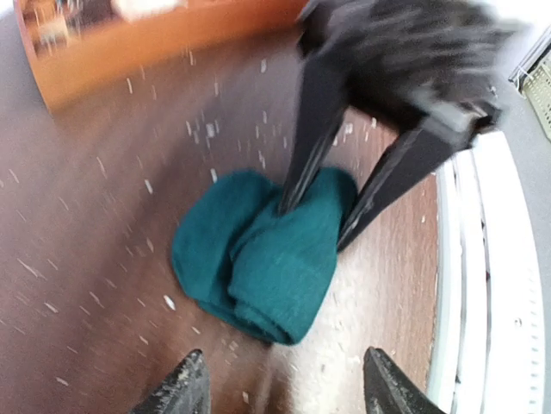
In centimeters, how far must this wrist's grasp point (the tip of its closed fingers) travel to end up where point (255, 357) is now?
4.6

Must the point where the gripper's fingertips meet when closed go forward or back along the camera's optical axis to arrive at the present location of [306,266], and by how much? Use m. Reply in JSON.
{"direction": "forward", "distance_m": 0.026}

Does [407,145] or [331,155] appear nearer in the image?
[407,145]

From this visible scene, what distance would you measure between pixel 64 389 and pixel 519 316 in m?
0.32

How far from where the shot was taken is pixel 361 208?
0.13 m

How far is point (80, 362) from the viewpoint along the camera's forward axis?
10.8 centimetres

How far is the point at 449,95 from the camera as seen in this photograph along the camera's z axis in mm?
95

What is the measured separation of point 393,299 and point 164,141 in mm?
183

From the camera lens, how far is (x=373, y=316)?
15.6 centimetres

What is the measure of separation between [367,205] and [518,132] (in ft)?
1.38

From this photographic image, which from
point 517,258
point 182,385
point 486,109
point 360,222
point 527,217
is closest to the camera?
point 182,385

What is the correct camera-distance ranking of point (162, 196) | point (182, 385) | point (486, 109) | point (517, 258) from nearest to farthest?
1. point (182, 385)
2. point (486, 109)
3. point (162, 196)
4. point (517, 258)

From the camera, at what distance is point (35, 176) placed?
5.80 inches

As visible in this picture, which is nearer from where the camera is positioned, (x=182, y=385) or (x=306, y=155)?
(x=182, y=385)

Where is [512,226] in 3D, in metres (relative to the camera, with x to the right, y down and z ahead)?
(0.227, 0.011, 0.225)

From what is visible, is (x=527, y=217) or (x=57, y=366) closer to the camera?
(x=57, y=366)

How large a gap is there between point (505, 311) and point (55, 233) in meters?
0.32

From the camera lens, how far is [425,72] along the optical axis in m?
0.10

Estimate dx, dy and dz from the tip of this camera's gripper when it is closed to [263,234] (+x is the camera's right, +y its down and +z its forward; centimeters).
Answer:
(-1.0, -4.4, 3.3)

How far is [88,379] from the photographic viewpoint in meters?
0.10

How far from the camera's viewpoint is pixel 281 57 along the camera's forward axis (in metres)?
0.27

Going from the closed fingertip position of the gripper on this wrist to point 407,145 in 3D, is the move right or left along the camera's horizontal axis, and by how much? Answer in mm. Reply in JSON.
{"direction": "right", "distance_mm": 49}

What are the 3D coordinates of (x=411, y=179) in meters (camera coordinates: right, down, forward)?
(0.054, -0.015, 0.113)

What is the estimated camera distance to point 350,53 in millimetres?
103

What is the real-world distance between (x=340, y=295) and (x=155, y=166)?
13.9 centimetres

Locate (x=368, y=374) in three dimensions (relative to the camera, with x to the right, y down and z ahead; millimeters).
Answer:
(29, 55, 86)
